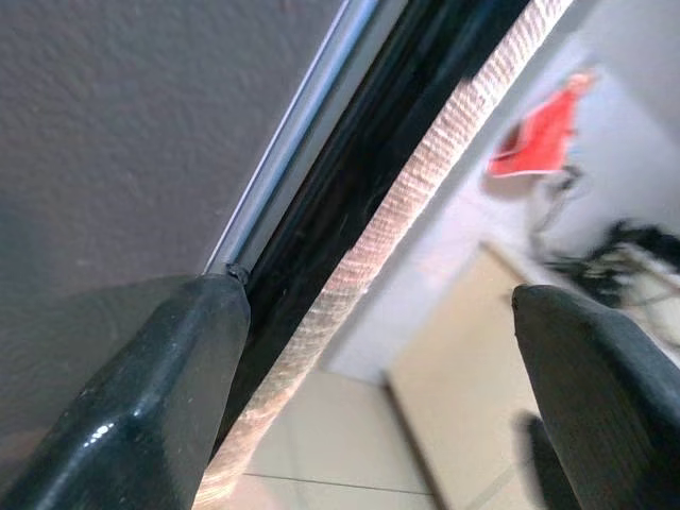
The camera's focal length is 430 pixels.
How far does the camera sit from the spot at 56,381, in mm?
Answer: approximately 109 millimeters
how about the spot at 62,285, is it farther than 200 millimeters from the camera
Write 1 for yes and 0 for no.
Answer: 0
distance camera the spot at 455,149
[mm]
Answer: approximately 99 millimeters
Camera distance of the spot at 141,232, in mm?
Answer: approximately 96 millimeters
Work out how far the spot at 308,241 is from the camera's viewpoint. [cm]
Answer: approximately 9.8 centimeters
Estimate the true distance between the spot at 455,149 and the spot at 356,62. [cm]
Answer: approximately 3.0 centimeters
